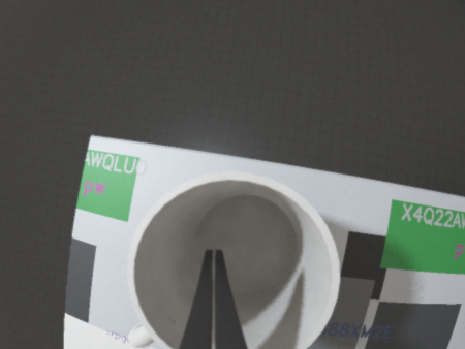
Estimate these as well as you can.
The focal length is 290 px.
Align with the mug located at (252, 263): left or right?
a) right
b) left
a) right
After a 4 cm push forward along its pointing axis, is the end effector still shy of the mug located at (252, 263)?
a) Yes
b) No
a) Yes
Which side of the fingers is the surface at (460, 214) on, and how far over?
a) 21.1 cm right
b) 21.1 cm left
a) 21.1 cm right
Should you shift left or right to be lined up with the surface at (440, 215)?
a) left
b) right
b) right
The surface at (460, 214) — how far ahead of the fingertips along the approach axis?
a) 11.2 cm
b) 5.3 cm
b) 5.3 cm
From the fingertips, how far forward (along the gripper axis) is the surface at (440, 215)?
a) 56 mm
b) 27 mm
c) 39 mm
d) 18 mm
a) 56 mm
